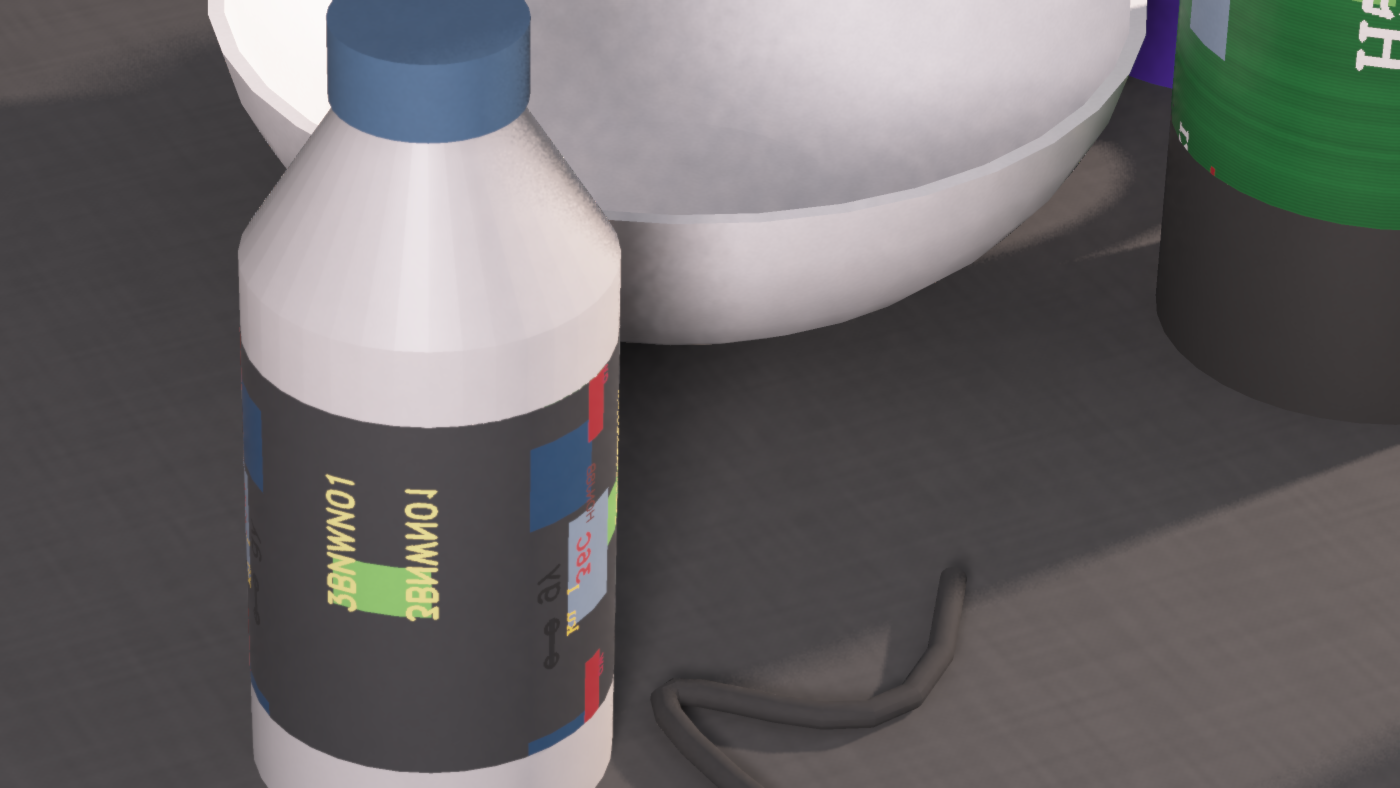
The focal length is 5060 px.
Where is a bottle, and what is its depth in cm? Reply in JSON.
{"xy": [430, 424], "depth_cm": 74.6}
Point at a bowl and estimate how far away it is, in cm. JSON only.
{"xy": [773, 137], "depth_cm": 97.2}
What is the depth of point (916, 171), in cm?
95.7
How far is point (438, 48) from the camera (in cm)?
73.3
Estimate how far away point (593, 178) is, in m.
0.957
